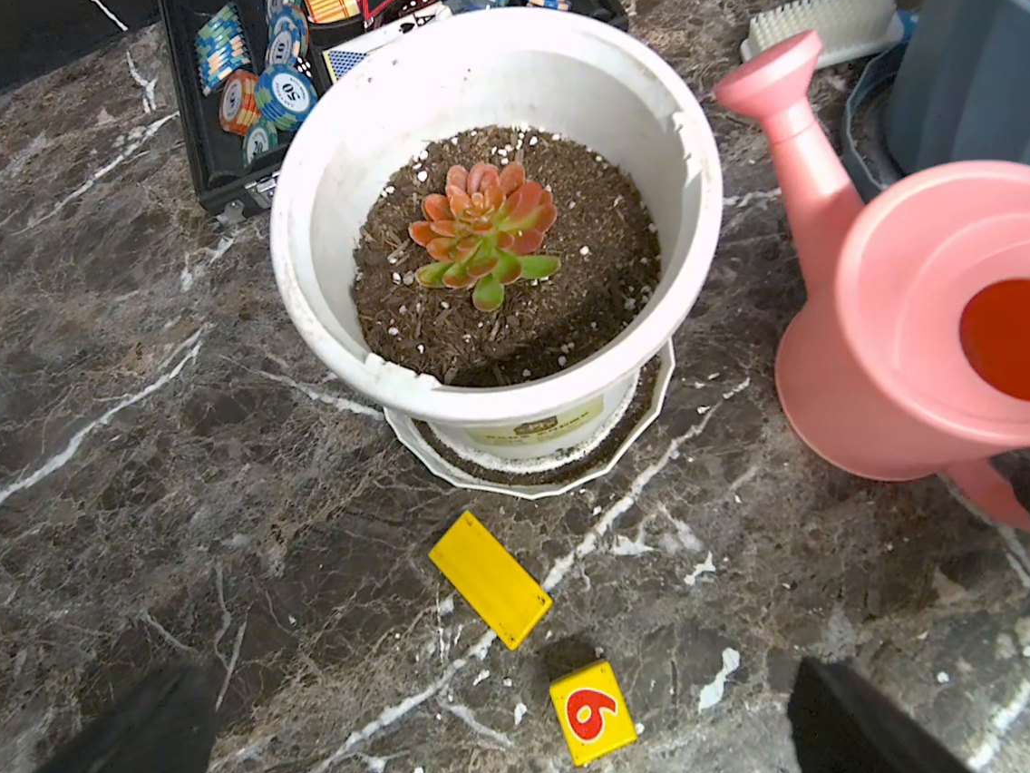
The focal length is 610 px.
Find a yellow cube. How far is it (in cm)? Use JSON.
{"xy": [587, 711], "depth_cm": 25.8}
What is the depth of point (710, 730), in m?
0.274
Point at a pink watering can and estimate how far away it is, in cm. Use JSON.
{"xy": [907, 288], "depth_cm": 21.3}
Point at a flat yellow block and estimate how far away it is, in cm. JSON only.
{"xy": [488, 580], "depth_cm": 29.5}
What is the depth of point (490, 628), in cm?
30.0
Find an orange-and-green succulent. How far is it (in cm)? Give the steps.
Location: (483, 233)
Edge pixels: (478, 164), (488, 311)
Span in the image = sqrt((488 - 478)^2 + (311 - 164)^2) = 147 px
Actual span ≈ 5.7 cm
Depth = focal length * actual span / span in the image = 610 * 5.7 / 147 = 23.7 cm
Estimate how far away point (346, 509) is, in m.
0.330
